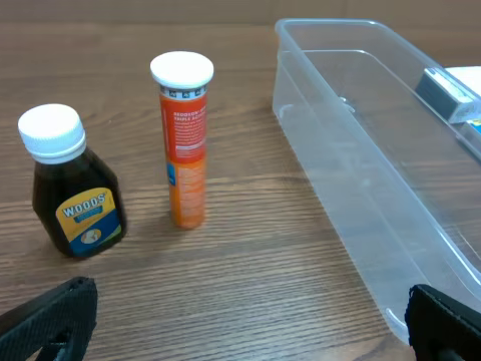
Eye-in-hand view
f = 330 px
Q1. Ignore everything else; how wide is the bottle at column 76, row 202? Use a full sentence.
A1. For the bottle at column 76, row 202, the width is 4.4 centimetres.

